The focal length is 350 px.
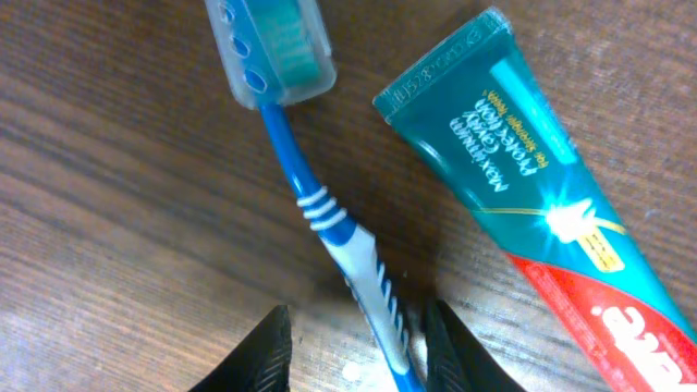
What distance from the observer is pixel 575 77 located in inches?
3.54

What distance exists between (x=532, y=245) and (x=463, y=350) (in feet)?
0.102

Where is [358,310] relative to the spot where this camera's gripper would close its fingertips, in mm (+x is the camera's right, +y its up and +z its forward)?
(4, 2, 6)

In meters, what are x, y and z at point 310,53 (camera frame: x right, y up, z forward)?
(-0.008, 0.033, 0.082)

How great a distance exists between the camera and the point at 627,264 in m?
0.076

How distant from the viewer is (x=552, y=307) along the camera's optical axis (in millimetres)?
85

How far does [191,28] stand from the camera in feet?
0.317

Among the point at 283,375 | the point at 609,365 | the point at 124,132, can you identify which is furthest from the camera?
the point at 124,132

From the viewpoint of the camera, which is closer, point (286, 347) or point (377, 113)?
point (286, 347)

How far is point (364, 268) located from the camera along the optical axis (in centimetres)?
8.4

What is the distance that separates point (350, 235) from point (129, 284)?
2.86 inches

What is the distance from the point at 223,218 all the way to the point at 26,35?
0.254 ft

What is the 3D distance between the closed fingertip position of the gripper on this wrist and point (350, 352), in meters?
0.013

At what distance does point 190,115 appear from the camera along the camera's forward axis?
9.9 centimetres

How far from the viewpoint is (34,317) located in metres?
0.110

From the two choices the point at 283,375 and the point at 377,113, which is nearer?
the point at 283,375

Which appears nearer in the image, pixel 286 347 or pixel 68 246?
pixel 286 347

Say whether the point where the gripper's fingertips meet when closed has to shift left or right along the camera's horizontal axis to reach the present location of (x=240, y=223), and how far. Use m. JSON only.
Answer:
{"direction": "left", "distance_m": 0.030}

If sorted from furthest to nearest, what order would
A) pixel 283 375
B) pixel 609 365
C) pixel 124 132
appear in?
1. pixel 124 132
2. pixel 609 365
3. pixel 283 375

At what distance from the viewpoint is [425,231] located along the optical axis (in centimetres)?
9.6

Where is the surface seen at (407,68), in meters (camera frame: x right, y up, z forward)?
(0.016, 0.033, 0.092)

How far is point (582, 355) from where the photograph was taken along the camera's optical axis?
0.317 ft

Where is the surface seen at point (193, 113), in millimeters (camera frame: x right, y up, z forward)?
(-43, 23, 99)

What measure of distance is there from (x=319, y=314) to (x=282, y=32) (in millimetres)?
75

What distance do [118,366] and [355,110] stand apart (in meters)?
0.107

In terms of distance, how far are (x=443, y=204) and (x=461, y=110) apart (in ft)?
0.083
